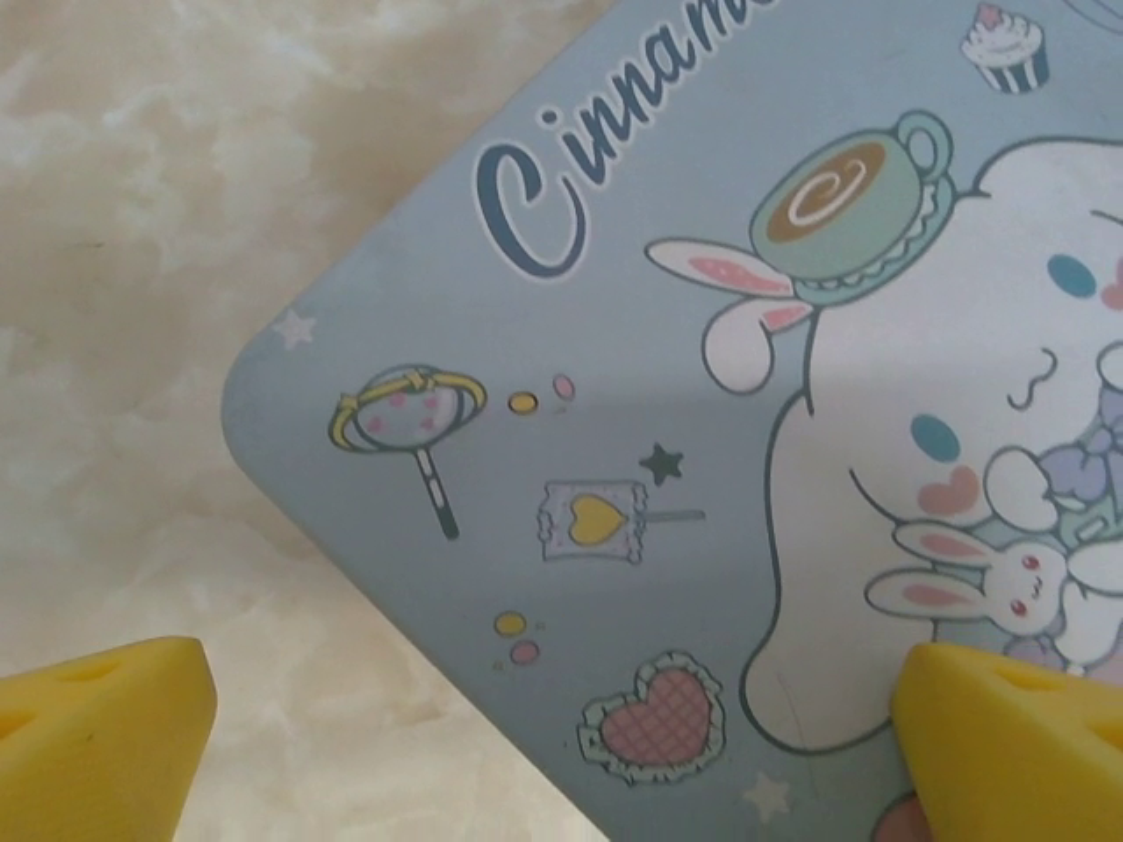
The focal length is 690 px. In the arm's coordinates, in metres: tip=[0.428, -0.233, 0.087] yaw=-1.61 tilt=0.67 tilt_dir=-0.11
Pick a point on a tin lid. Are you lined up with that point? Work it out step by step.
Tin lid: pixel (702, 439)
Spot straight below the gripper: (555, 678)
Error right in the picture ≈ 0.020 m
Error up in the picture ≈ 0.033 m
Picture right, in the arm's axes = (cos(yaw), sin(yaw)) = (cos(-1.61), sin(-1.61)) = (-0.039, -0.999)
Picture up, in the arm's axes = (-sin(yaw), cos(yaw)) = (0.999, -0.039)
Move = error right · picture right + error up · picture up = 0.020 · (-0.039, -0.999) + 0.033 · (0.999, -0.039) = (0.032, -0.021) m
Goal = tip + move = (0.428, -0.233) + (0.032, -0.021) = (0.460, -0.254) m
Distance to move = √(0.032² + (-0.021)²) = 0.038 m
Lined up (within 0.02 m)? 0.038 ≥ 0.02, so no
